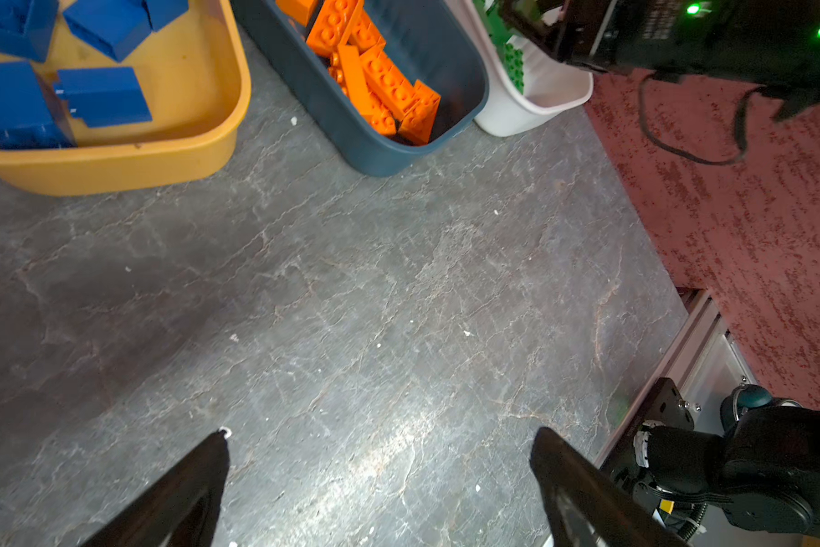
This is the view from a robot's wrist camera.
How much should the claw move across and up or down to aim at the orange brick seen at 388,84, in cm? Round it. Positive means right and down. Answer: [1, -11]
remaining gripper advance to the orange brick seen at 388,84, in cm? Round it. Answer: 28
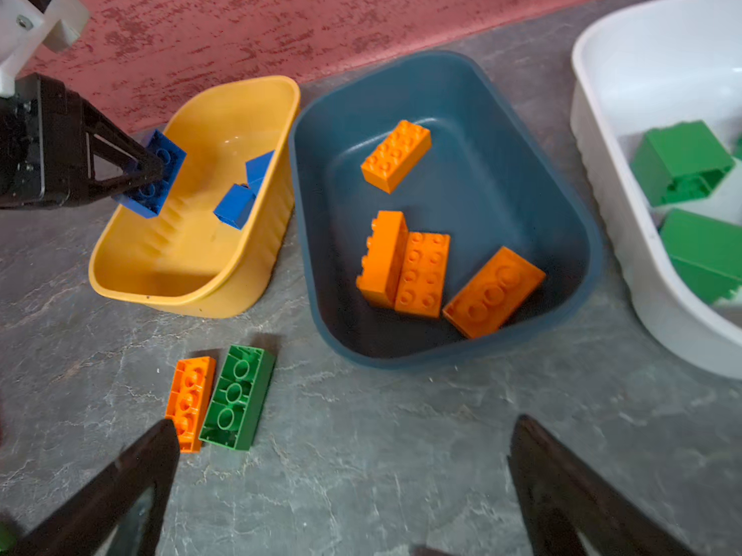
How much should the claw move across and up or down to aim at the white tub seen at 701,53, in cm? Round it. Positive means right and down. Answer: [28, -9]
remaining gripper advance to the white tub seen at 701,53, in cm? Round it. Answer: 23
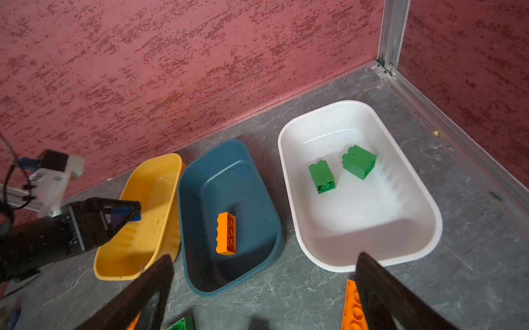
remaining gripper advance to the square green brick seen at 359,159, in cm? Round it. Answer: 20
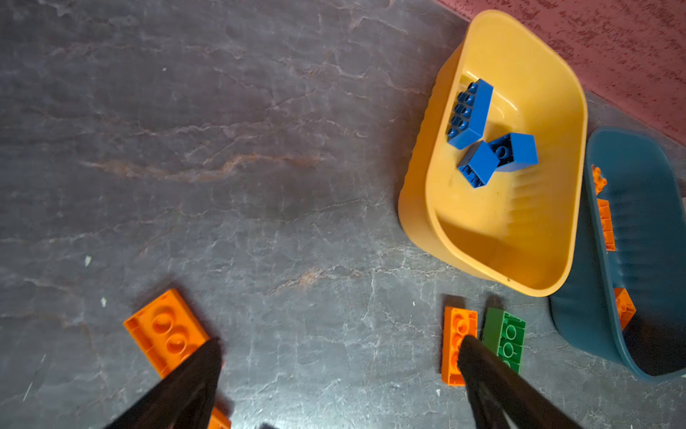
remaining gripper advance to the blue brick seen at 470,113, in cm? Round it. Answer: 21
